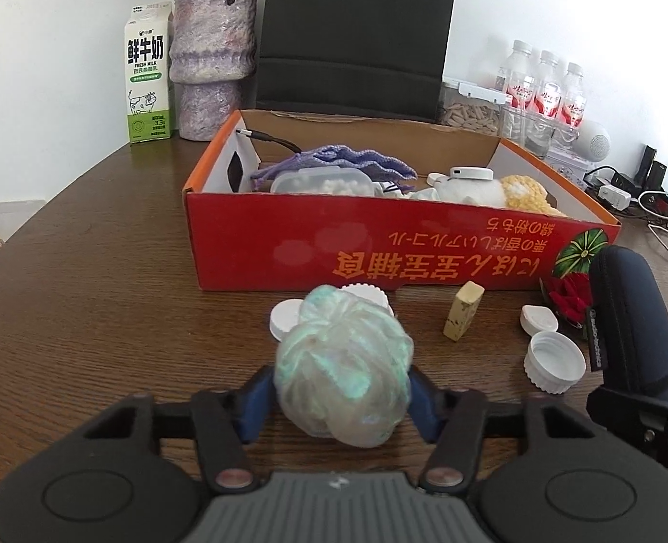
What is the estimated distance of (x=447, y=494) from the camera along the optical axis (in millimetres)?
54

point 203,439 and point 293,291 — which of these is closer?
point 203,439

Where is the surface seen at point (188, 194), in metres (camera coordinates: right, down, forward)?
(-0.080, -0.043, 0.184)

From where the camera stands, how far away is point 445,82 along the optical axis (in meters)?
0.446

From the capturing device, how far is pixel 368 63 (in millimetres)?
438

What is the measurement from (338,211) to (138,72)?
48.1cm

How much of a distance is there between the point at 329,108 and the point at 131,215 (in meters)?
0.310

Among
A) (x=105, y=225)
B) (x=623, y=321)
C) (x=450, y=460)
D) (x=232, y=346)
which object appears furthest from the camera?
(x=105, y=225)

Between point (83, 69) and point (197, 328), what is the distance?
67.3 centimetres

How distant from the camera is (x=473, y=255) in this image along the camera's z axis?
0.230 meters

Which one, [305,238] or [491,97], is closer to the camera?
[305,238]

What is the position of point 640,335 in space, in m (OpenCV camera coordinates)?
(0.134, 0.026, 0.112)

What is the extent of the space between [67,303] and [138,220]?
118mm

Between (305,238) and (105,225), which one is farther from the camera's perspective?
(105,225)

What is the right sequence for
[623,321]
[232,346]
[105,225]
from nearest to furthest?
1. [623,321]
2. [232,346]
3. [105,225]

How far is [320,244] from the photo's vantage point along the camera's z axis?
21.2 centimetres

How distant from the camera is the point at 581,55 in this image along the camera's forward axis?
0.475m

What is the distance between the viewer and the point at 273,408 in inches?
6.44

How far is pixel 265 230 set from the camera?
20.1 centimetres

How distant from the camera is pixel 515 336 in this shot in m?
0.218

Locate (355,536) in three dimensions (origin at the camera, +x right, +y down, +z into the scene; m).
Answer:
(0.003, 0.040, 0.043)

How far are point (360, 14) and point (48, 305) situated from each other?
1.597 feet

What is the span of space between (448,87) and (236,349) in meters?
0.459
